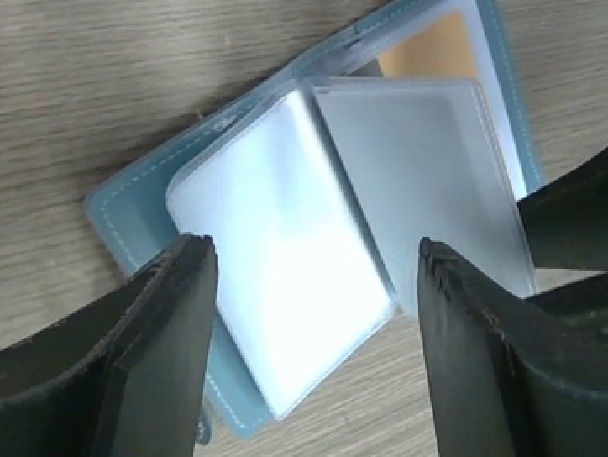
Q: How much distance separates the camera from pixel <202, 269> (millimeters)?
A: About 138 mm
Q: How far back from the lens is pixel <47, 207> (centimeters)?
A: About 18.3 cm
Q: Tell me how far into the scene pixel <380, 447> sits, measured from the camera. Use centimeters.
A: About 27.9 cm
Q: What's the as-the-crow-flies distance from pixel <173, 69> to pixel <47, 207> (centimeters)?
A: About 5.2 cm
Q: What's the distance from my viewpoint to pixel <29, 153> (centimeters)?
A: About 17.6 cm
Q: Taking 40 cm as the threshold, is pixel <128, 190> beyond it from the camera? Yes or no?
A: No
